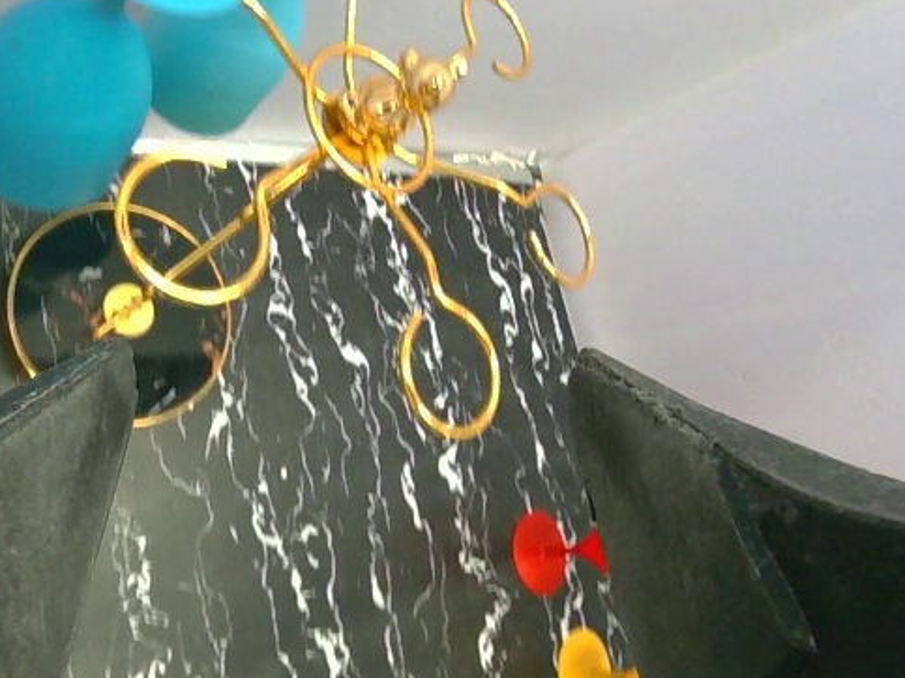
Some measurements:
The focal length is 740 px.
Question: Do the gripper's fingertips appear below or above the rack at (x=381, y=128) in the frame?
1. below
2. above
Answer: 1

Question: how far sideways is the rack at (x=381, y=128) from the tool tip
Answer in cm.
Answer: 1.0 centimetres to the right.

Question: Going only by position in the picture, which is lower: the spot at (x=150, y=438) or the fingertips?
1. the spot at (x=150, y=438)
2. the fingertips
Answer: 1

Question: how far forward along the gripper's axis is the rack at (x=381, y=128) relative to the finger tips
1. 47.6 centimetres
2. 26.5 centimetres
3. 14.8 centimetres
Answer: 3

